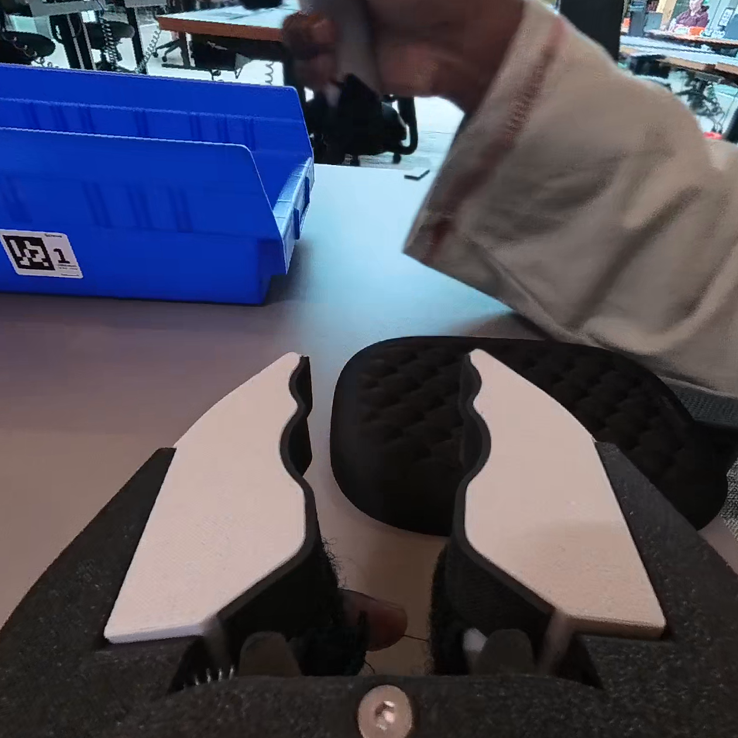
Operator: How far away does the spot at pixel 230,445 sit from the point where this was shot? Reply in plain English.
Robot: The camera sees the spot at pixel 230,445 at a depth of 9.4 cm.
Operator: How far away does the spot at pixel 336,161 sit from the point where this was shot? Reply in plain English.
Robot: The camera sees the spot at pixel 336,161 at a depth of 214.3 cm.
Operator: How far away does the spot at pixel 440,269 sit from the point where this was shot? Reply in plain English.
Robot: The camera sees the spot at pixel 440,269 at a depth of 30.3 cm.
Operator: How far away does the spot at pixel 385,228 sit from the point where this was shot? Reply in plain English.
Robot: The camera sees the spot at pixel 385,228 at a depth of 45.7 cm.
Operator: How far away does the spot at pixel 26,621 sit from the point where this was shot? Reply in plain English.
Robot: The camera sees the spot at pixel 26,621 at a depth of 6.4 cm.
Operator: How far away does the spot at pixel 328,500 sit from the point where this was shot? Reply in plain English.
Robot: The camera sees the spot at pixel 328,500 at a depth of 20.3 cm.
